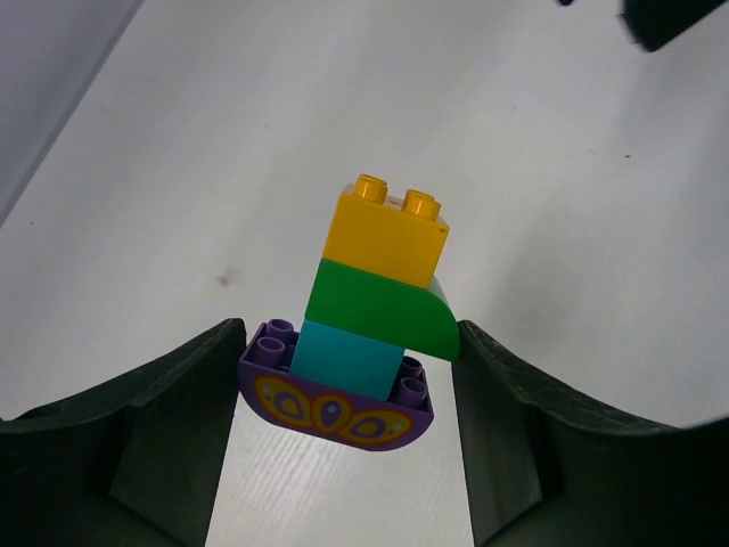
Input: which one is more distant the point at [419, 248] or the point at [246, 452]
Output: the point at [246, 452]
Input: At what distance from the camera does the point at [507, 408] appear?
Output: 8.9 centimetres
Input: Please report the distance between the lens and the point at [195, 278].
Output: 38.2 centimetres
